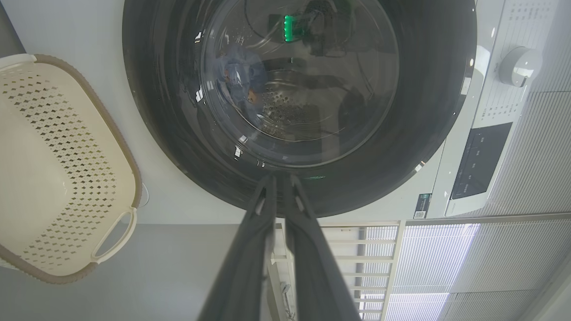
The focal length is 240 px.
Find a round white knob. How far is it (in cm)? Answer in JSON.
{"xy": [520, 65], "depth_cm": 33.4}
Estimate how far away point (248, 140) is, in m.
0.433
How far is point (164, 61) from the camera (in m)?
0.338
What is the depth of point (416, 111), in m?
0.350
